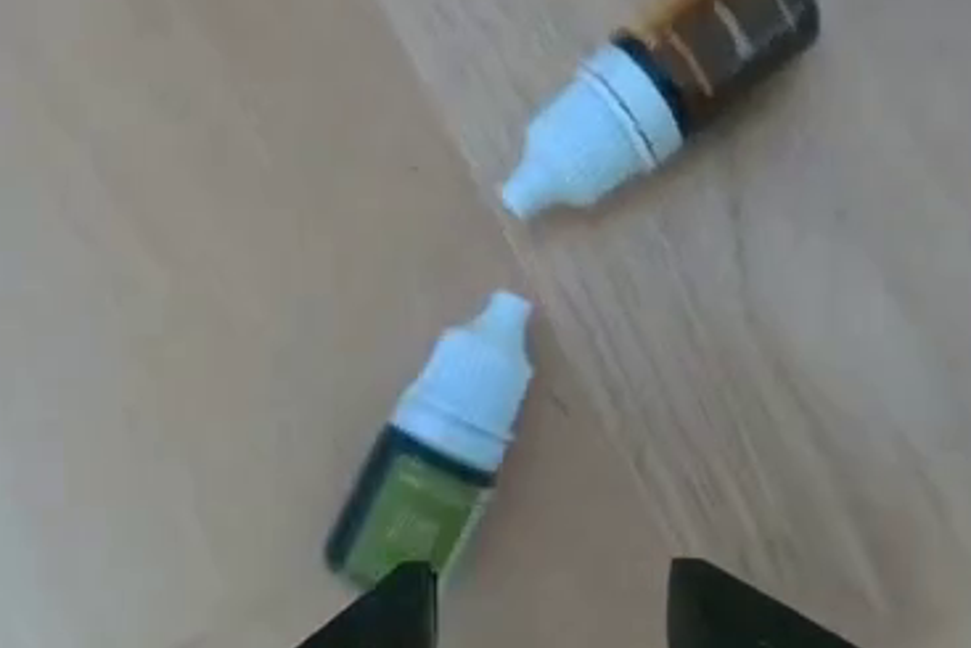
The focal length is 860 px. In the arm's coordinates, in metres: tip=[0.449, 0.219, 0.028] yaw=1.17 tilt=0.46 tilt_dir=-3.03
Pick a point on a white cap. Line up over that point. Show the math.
White cap: pixel (456, 408)
Going straight down, the gripper lands at: (573, 568)
Error right in the image ≈ -0.015 m
Error up in the image ≈ 0.024 m
Image right, in the arm's axes = (cos(yaw), sin(yaw)) = (cos(1.17), sin(1.17)) = (0.390, 0.921)
Image up, in the arm's axes = (-sin(yaw), cos(yaw)) = (-0.921, 0.390)
Move = error right × image right + error up × image up = -0.015 × (0.390, 0.921) + 0.024 × (-0.921, 0.390) = (-0.028, -0.004) m
New position = tip + move = (0.449, 0.219) + (-0.028, -0.004) = (0.421, 0.215) m
Distance to move = √((-0.028)² + (-0.004)²) = 0.028 m
Lined up to begin with (within 0.02 m)? 0.028 ≥ 0.02, so no
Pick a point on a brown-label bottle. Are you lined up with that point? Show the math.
Brown-label bottle: pixel (728, 25)
Going straight down, the gripper lands at: (573, 568)
Error right in the image ≈ 0.024 m
Error up in the image ≈ 0.074 m
Image right, in the arm's axes = (cos(yaw), sin(yaw)) = (cos(1.17), sin(1.17)) = (0.390, 0.921)
Image up, in the arm's axes = (-sin(yaw), cos(yaw)) = (-0.921, 0.390)
Move = error right × image right + error up × image up = 0.024 × (0.390, 0.921) + 0.074 × (-0.921, 0.390) = (-0.059, 0.051) m
New position = tip + move = (0.449, 0.219) + (-0.059, 0.051) = (0.390, 0.270) m
Distance to move = √((-0.059)² + 0.051²) = 0.078 m
Lined up (within 0.02 m)? 0.078 ≥ 0.02, so no
